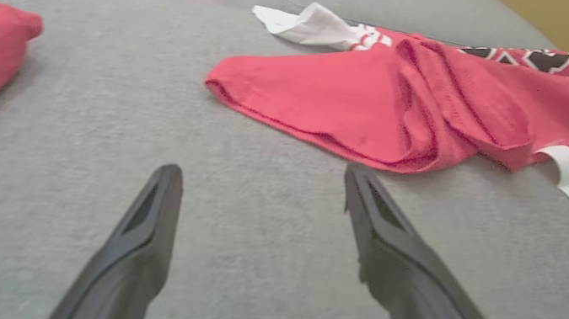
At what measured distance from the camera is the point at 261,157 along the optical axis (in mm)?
201

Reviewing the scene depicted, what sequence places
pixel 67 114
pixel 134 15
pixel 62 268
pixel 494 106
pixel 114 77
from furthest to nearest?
pixel 134 15
pixel 494 106
pixel 114 77
pixel 67 114
pixel 62 268

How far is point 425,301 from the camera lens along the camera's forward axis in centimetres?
7.3

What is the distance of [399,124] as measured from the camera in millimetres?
243

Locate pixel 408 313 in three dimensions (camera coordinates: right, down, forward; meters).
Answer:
(0.022, 0.028, 0.077)

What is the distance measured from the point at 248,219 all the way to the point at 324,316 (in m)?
0.048

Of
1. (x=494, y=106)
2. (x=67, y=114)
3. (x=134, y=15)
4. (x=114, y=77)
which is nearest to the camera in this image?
(x=67, y=114)

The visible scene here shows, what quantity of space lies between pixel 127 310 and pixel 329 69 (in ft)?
0.697

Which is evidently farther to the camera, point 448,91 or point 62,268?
point 448,91

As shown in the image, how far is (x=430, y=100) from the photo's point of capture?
0.241 meters

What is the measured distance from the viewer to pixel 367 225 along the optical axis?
9.1 centimetres

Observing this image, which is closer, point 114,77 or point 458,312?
point 458,312

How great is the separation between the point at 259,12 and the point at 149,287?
1.073 ft

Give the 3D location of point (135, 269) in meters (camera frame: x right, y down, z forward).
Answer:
(-0.027, 0.020, 0.073)

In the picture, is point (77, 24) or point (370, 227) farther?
point (77, 24)

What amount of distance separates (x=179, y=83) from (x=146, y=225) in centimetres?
16.4

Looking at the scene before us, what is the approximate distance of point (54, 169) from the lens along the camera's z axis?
163 mm

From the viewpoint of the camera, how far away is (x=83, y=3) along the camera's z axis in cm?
28.6

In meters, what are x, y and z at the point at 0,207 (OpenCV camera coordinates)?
(-0.104, 0.018, 0.144)

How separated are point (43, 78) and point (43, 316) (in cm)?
13.0

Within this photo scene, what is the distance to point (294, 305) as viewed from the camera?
0.493 ft

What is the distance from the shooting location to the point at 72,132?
180 millimetres

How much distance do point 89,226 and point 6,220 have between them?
0.029 m
